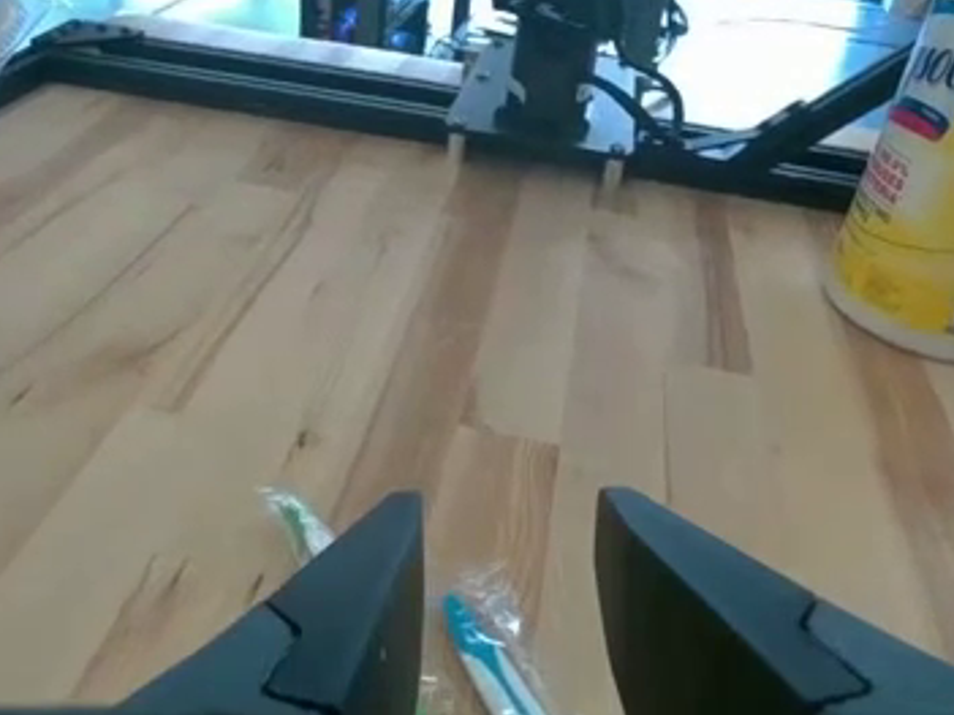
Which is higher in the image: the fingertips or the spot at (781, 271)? The spot at (781, 271)
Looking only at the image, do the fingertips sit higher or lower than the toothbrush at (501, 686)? Higher
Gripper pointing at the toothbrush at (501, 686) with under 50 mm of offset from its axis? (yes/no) No
